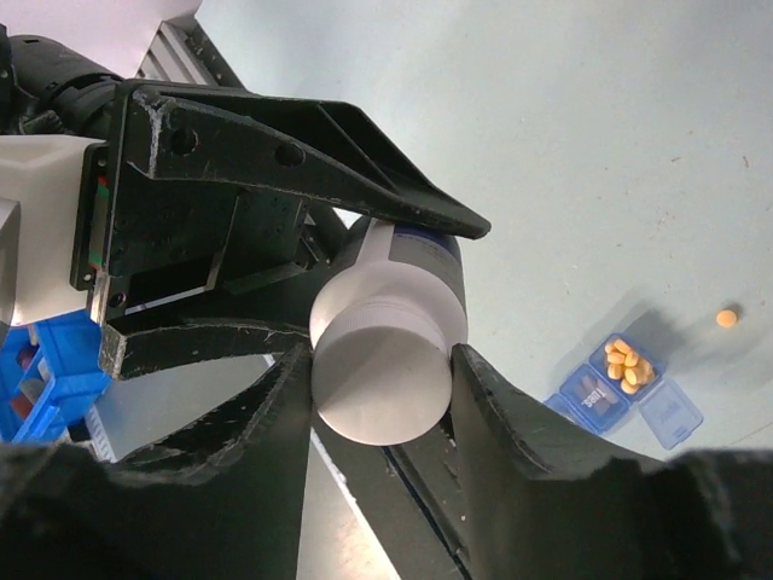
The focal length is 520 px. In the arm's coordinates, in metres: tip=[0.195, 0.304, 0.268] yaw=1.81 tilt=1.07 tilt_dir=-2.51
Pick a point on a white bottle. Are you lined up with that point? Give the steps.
White bottle: pixel (390, 308)
Spot straight below the gripper: (384, 351)
Gap right in the picture: about 0.009 m
Gap up in the picture: about 0.012 m
Picture right, in the arm's axes = (cos(yaw), sin(yaw)) = (cos(1.81), sin(1.81)) = (-0.237, 0.972)
Picture up, in the arm's axes = (-sin(yaw), cos(yaw)) = (-0.972, -0.237)
Move = gap right * picture right + gap up * picture up = 0.009 * (-0.237, 0.972) + 0.012 * (-0.972, -0.237) = (-0.014, 0.006) m
Goal = tip + move = (0.195, 0.304) + (-0.014, 0.006) = (0.181, 0.310) m
Length of the move = sqrt((-0.014)^2 + 0.006^2) = 0.015 m
Lined up (within 0.02 m)? 0.015 < 0.02, so yes
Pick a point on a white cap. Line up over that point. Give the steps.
White cap: pixel (379, 371)
Spot straight below the gripper: (384, 351)
Gap right in the picture: about 0.007 m
Gap up in the picture: about -0.004 m
Picture right, in the arm's axes = (cos(yaw), sin(yaw)) = (cos(1.81), sin(1.81)) = (-0.237, 0.972)
Picture up, in the arm's axes = (-sin(yaw), cos(yaw)) = (-0.972, -0.237)
Move = gap right * picture right + gap up * picture up = 0.007 * (-0.237, 0.972) + (-0.004) * (-0.972, -0.237) = (0.002, 0.008) m
Goal = tip + move = (0.195, 0.304) + (0.002, 0.008) = (0.197, 0.312) m
Length of the move = sqrt(0.002^2 + 0.008^2) = 0.008 m
Lined up before the move (within 0.02 m)? 0.008 < 0.02, so yes
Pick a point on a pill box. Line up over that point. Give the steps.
Pill box: pixel (597, 359)
Spot straight below the gripper: (384, 351)
Gap right in the picture: about 0.004 m
Gap up in the picture: about -0.014 m
Picture right, in the arm's axes = (cos(yaw), sin(yaw)) = (cos(1.81), sin(1.81)) = (-0.237, 0.972)
Picture up, in the arm's axes = (-sin(yaw), cos(yaw)) = (-0.972, -0.237)
Move = gap right * picture right + gap up * picture up = 0.004 * (-0.237, 0.972) + (-0.014) * (-0.972, -0.237) = (0.013, 0.007) m
Goal = tip + move = (0.195, 0.304) + (0.013, 0.007) = (0.208, 0.311) m
Length of the move = sqrt(0.013^2 + 0.007^2) = 0.015 m
Lined up before the move (within 0.02 m)? 0.015 < 0.02, so yes
